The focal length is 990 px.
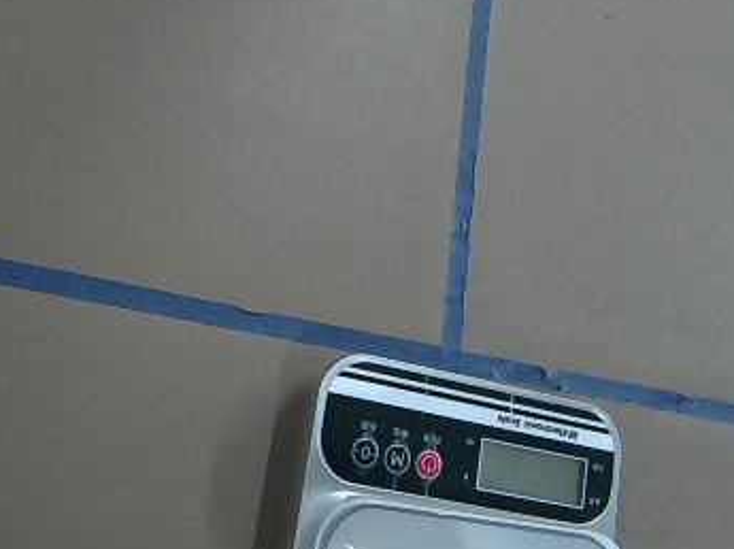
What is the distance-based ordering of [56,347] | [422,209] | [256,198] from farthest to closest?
[422,209] → [256,198] → [56,347]

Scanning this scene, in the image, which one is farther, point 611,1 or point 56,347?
point 611,1

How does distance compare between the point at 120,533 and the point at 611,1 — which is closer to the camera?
the point at 120,533

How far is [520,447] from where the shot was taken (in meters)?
0.441

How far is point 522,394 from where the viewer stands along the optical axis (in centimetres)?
44.4

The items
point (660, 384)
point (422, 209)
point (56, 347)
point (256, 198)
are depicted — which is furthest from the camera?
point (660, 384)

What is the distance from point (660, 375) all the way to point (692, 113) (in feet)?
0.451

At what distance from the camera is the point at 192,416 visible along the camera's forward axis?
39.5 cm

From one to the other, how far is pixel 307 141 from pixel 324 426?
122mm

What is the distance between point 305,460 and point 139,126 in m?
0.151

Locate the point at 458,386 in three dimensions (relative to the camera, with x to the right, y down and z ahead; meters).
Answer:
(0.038, 0.047, 0.431)

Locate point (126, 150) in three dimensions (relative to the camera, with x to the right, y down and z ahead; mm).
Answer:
(-97, -50, 393)

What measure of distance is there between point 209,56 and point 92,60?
0.051 meters

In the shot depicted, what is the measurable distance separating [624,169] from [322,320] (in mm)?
183

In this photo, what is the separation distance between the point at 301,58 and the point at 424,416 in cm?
16.3

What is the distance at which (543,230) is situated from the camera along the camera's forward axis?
482 mm

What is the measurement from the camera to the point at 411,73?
0.457m

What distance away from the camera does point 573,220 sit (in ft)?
1.608

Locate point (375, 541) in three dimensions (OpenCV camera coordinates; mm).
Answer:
(3, 103, 397)

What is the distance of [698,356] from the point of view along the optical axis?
0.516 metres

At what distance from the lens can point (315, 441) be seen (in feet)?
1.317

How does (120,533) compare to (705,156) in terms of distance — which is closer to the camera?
(120,533)

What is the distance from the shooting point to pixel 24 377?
0.367 m
